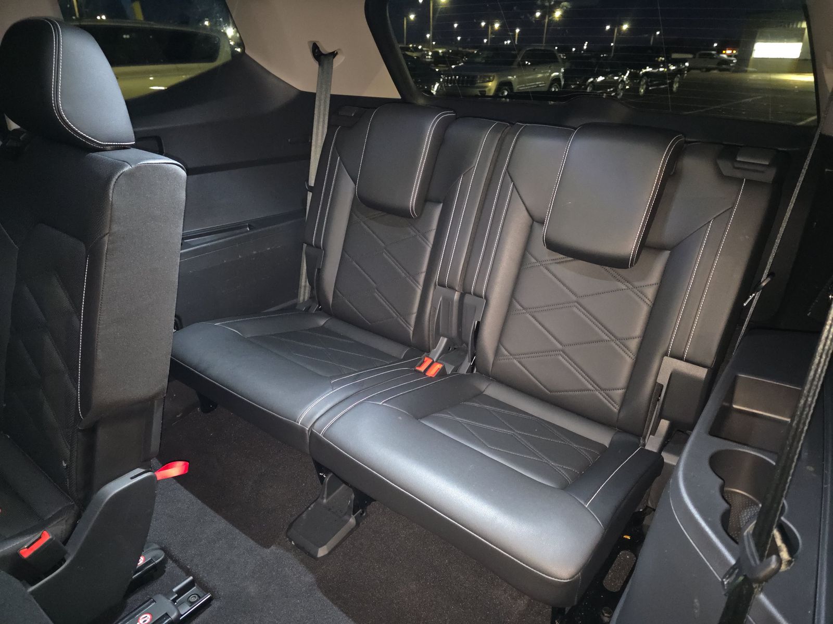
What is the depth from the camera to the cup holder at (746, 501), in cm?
76.2
